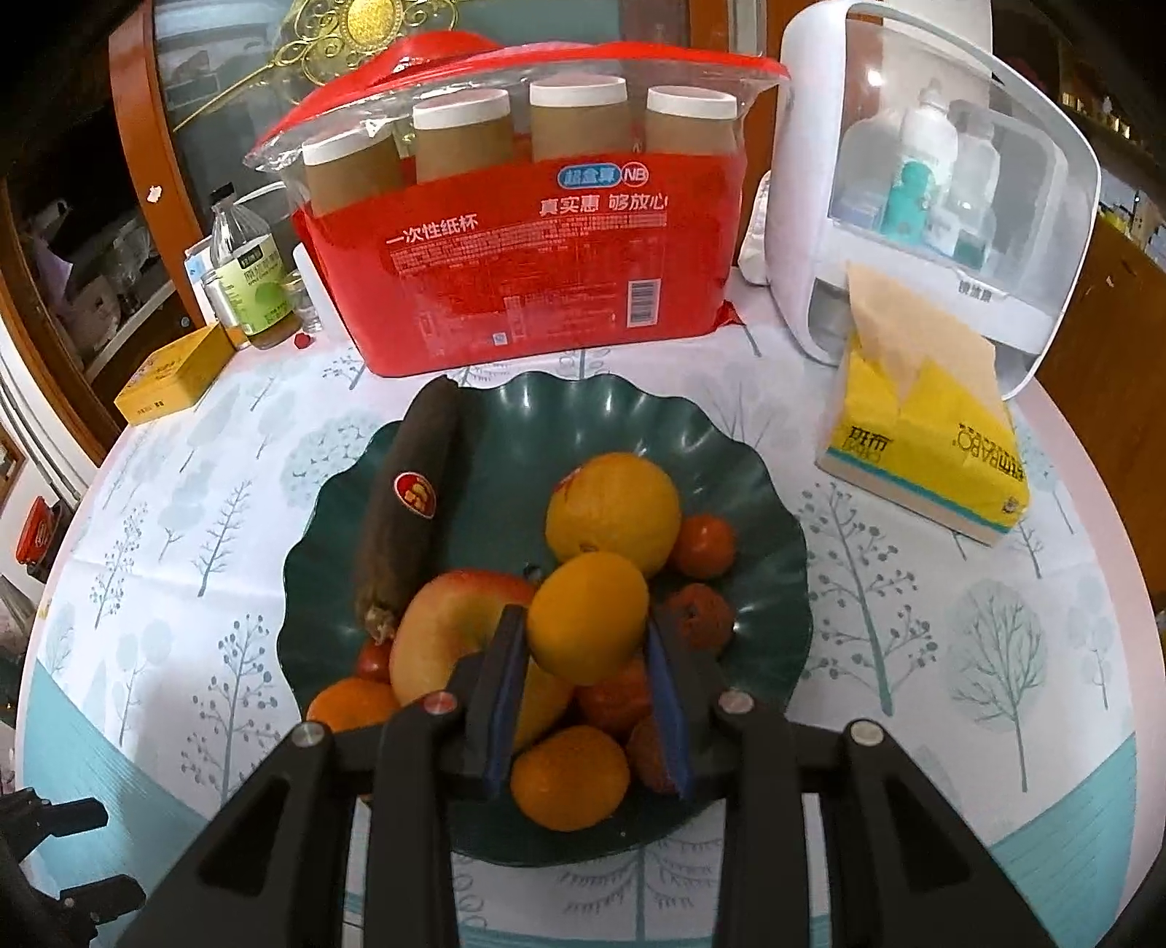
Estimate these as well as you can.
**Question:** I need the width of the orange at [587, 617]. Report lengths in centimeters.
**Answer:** Roughly 2.9 centimeters.

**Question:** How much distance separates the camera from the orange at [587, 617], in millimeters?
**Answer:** About 104 millimeters from the camera.

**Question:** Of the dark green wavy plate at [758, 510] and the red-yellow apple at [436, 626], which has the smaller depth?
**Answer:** Looks like the red-yellow apple.

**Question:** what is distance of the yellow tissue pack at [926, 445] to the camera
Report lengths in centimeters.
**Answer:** Somewhere near 18.0 centimeters.

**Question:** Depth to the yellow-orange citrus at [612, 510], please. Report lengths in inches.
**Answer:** Somewhere near 6.5 inches.

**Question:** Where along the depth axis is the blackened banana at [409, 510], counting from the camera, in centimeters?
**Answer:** Around 19.6 centimeters.

